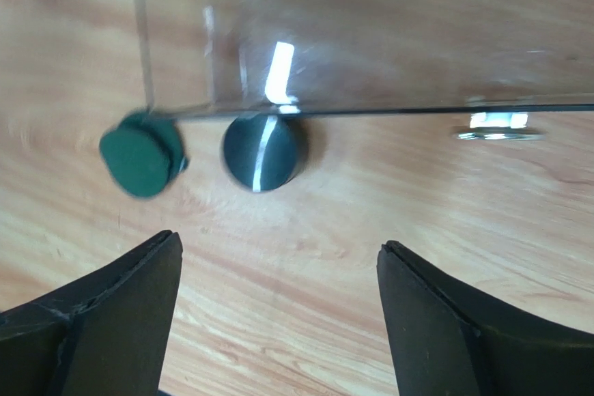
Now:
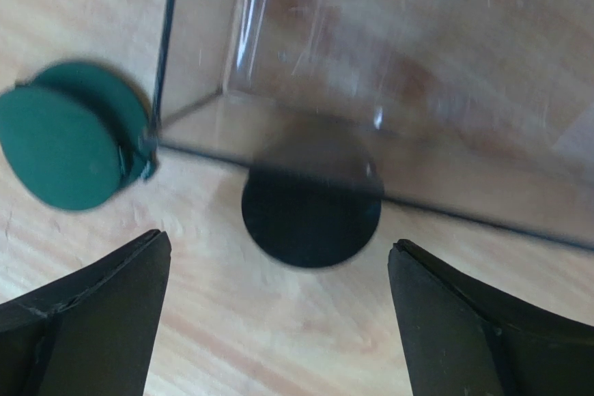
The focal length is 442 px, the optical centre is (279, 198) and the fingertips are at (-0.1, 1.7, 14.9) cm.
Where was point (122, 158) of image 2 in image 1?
[166, 158]
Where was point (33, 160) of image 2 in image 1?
[123, 171]
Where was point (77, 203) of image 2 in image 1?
[148, 192]
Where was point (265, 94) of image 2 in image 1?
[234, 100]
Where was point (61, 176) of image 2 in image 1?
[137, 177]
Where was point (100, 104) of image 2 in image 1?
[150, 130]
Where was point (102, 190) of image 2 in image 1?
[160, 180]
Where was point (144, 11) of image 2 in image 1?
[161, 75]
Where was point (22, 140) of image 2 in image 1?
[116, 160]
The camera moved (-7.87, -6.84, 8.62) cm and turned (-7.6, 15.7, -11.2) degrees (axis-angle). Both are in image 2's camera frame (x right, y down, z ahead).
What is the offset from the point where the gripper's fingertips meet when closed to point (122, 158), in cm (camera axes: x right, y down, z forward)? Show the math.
Match in image 1: (166, 158)
Lens distortion: small
With the camera's turn undone = (166, 158) rotated by (7.6, -15.7, 11.2) degrees = (37, 52)
Disparity in y = 52 - 158 = -106 px
Pixels from centre = 52 - 198 = -146 px
Depth = (focal length · move down - pixels from centre · move ahead) / disparity = (442 · (-6.84) - (-146) · 8.62) / (-106) = (-3023.28 - (-1258.52)) / (-106) = -1764.76 / (-106) = 16.6 cm
Right of the camera = (x - centre x) · depth / focal length = (122 - 279) · 16.6 / 442 = -5.9 cm
Down from the camera = (y - centre y) · depth / focal length = (158 - 198) · 16.6 / 442 = -1.5 cm
Offset = (right, down, depth) - fingertips = (-5.9, -1.5, 16.6) - (-0.1, 1.7, 14.9) = (-5.8, -3.2, 1.7) cm
Between the fingers? no
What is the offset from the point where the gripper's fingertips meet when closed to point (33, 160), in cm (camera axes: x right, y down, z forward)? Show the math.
Match in image 1: (123, 171)
Lens distortion: small
With the camera's turn undone = (123, 171) rotated by (7.6, -15.7, 11.2) degrees = (-21, 54)
Disparity in y = 54 - 160 = -106 px
Pixels from centre = 54 - 198 = -144 px
Depth = (focal length · move down - pixels from centre · move ahead) / disparity = (442 · (-6.84) - (-144) · 8.62) / (-106) = (-3023.28 - (-1241.28)) / (-106) = -1782 / (-106) = 16.8 cm
Right of the camera ≈ -9.5 cm
Down from the camera ≈ -1.5 cm
Offset = (right, down, depth) - fingertips = (-9.5, -1.5, 16.8) - (-0.1, 1.7, 14.9) = (-9.4, -3.2, 1.9) cm
Between the fingers? no
